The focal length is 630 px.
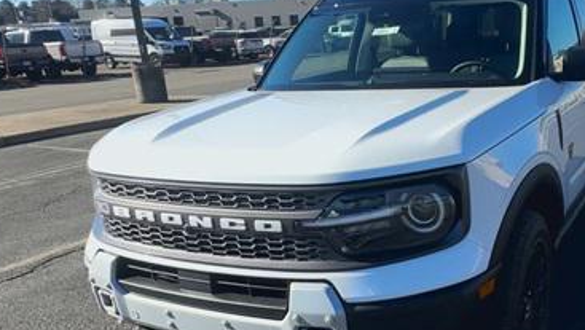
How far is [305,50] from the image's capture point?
412 centimetres

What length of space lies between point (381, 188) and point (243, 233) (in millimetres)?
553

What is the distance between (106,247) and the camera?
289cm

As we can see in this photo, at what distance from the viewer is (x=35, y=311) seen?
4.27 metres

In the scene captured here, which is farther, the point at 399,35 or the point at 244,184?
the point at 399,35

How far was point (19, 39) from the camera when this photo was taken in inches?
1112

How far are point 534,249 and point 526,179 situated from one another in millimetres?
312

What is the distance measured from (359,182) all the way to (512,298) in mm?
834

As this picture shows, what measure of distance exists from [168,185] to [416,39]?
5.97 ft

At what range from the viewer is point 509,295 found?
7.95 ft

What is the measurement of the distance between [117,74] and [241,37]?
11239 mm

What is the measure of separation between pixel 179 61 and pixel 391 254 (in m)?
33.5

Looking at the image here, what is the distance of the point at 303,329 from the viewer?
2254mm

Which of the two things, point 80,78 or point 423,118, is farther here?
point 80,78

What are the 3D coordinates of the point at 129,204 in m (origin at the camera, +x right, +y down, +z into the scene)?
(-0.67, 0.17, 2.72)

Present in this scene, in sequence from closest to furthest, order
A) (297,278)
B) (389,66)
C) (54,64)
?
(297,278) < (389,66) < (54,64)

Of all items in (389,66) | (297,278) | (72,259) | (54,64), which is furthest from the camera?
(54,64)

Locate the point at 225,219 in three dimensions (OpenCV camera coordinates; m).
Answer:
(-0.25, 0.20, 2.41)

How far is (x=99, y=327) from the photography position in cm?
394

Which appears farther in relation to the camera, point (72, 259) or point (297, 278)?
point (72, 259)

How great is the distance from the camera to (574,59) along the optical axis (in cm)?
306

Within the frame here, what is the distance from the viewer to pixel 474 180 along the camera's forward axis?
2.31 metres

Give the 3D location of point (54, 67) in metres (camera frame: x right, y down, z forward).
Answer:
(-9.98, -4.12, 28.19)
